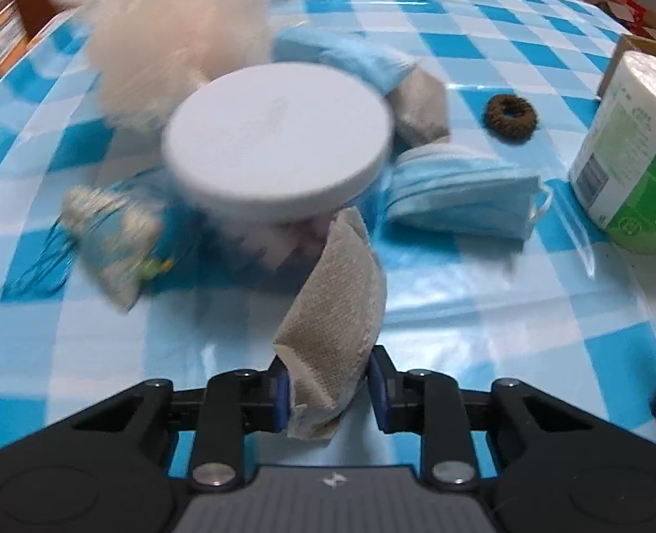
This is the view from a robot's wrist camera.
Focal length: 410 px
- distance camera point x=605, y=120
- 19.6 cm or so.
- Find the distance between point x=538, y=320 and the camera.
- It's 19.1 cm away.
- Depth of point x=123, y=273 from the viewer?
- Point x=123, y=273 sits about 18.7 cm away.
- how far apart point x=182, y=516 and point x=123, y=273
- Around 16.3 cm, point to point.
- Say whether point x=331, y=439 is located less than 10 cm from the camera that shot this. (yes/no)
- no
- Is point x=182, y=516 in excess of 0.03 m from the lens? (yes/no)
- yes
